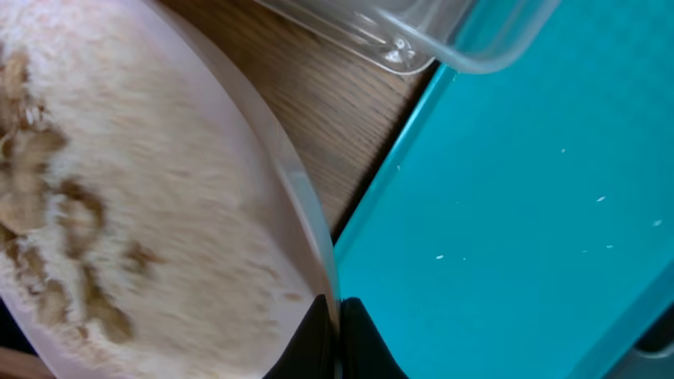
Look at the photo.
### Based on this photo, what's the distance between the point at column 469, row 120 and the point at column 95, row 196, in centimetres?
Best guess: 22.0 cm.

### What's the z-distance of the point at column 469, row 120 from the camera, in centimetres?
It's about 23.9 cm away.

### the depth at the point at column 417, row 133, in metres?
Roughly 0.237 m from the viewpoint.

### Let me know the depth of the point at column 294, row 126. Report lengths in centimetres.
22.9 cm from the camera.

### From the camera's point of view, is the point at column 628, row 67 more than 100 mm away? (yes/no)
Yes

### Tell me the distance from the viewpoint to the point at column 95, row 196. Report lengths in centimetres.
Around 12.5 cm.

